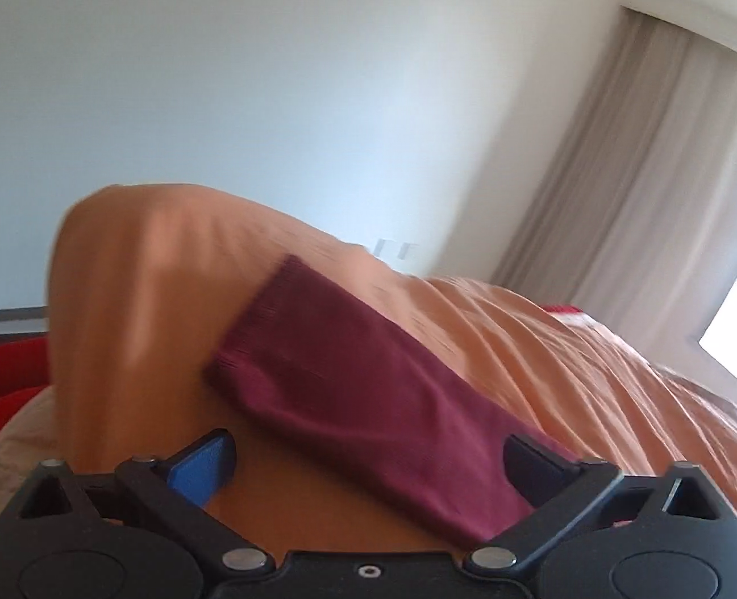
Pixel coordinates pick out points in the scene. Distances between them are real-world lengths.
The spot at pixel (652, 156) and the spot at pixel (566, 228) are 0.77m apart.
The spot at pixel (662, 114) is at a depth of 2.03m.
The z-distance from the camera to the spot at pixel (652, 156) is 2.11m.
